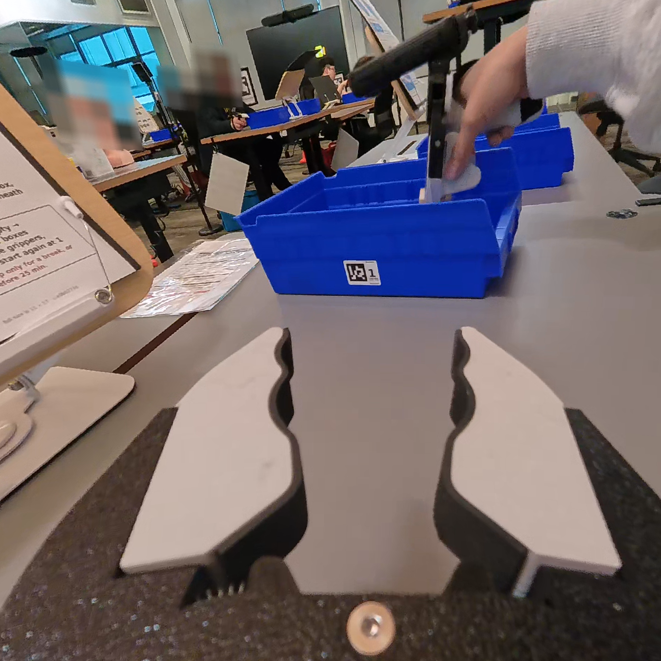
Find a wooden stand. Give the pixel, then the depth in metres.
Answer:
(129, 251), 0.375 metres

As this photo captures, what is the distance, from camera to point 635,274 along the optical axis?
361 mm

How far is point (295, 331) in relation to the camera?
0.426 meters

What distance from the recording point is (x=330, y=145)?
4.660 m

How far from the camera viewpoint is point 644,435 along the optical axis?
21.1cm

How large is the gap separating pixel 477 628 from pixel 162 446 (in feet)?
0.218

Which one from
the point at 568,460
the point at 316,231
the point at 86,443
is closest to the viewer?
the point at 568,460

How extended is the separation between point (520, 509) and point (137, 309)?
609 millimetres

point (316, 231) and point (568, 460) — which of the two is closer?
point (568, 460)

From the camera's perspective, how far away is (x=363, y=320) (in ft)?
1.354

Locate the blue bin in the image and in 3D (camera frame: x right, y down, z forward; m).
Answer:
[376, 240], at (0.051, -0.091, 0.403)

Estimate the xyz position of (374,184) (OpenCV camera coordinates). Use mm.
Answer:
(69, -210, 580)

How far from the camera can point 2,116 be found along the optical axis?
349 millimetres

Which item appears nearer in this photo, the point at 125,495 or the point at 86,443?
the point at 125,495

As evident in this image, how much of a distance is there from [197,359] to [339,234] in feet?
0.651

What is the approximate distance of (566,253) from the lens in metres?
0.431

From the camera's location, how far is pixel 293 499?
69 mm

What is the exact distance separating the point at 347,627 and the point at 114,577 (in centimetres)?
3.6

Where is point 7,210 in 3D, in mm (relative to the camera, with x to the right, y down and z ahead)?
(-233, -86, 324)
